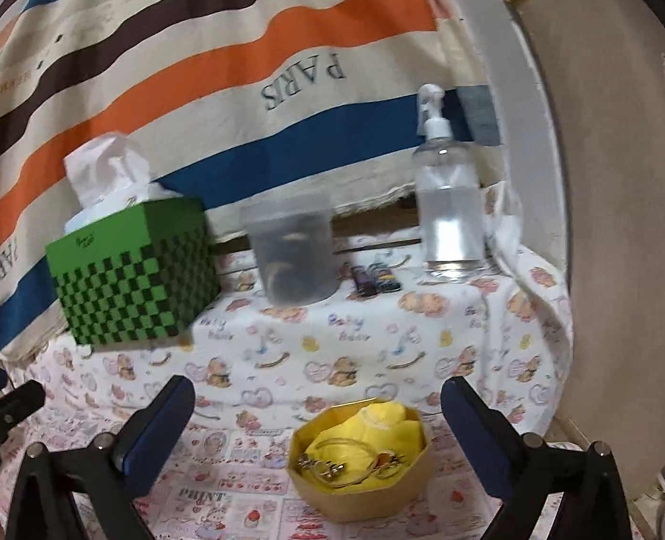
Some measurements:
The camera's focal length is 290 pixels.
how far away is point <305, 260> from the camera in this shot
About 27.1 cm.
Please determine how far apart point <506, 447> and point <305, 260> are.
They're about 23.2 cm apart.
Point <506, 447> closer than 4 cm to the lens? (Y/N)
N.
